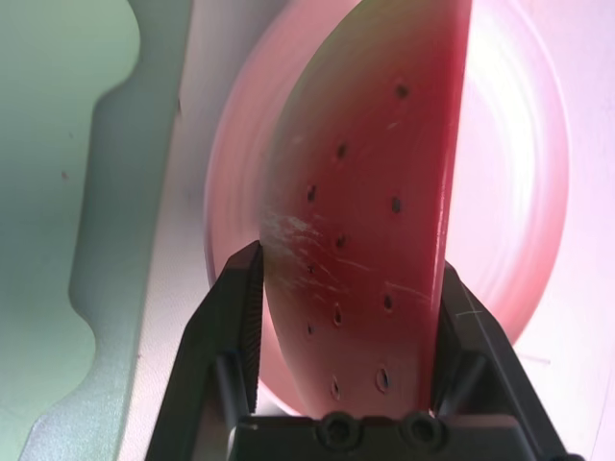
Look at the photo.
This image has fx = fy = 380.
As for the point at <507, 293> and the point at <24, 367>, the farther away is the point at <507, 293>.
Measured from the camera, the point at <75, 273> is 0.125 metres away.
Relative to the camera, the point at <292, 275> sits at a depth of 0.109 metres.
The additional distance from the camera to the point at <612, 240>, beyond the point at <106, 207>, is 0.144 metres.
A string stretched from the point at <24, 367> to the point at <612, 240> would measure 0.351 metres.
The point at <362, 339> is at a depth of 0.090 metres.
